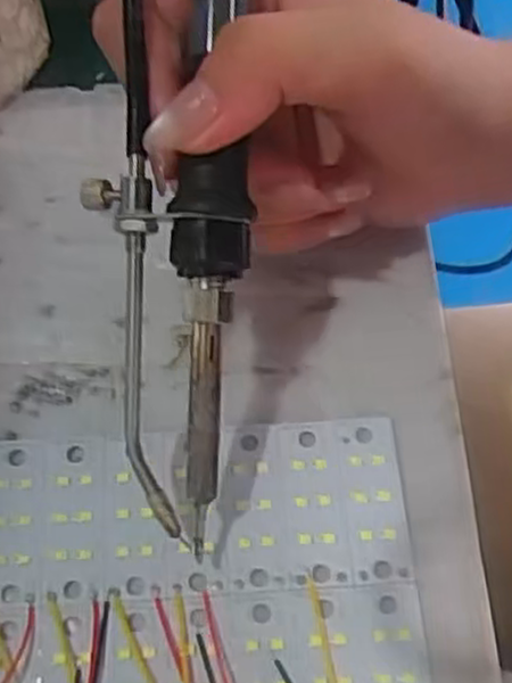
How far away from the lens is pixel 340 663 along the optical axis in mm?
208

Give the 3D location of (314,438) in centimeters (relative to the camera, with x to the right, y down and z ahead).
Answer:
(1.6, 2.7, 23.5)

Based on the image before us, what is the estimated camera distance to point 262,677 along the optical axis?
0.21 m

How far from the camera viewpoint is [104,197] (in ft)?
0.69

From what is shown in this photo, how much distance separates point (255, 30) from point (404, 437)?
11.4 cm

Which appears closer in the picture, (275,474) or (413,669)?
(413,669)

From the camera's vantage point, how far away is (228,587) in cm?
21.7

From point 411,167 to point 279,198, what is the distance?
0.119ft

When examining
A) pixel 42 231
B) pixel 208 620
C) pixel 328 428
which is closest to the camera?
pixel 208 620

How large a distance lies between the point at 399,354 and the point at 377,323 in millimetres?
12

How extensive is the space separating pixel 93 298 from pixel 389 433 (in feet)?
0.31

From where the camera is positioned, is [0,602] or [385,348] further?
[385,348]

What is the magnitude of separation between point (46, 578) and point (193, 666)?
0.04 meters

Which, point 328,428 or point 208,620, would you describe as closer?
point 208,620

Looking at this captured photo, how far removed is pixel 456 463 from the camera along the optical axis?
23.3cm

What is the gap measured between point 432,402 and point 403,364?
15 mm

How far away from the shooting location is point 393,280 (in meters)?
0.26

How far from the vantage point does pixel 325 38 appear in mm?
192

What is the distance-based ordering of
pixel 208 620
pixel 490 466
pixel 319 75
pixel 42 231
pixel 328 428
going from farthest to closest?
1. pixel 490 466
2. pixel 42 231
3. pixel 328 428
4. pixel 208 620
5. pixel 319 75

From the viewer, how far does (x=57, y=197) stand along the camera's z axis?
27.3 centimetres

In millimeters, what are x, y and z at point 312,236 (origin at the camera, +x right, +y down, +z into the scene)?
(16, -30, 241)

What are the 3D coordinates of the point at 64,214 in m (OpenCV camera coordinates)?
(-0.061, -0.040, 0.270)

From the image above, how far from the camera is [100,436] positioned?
0.23 m
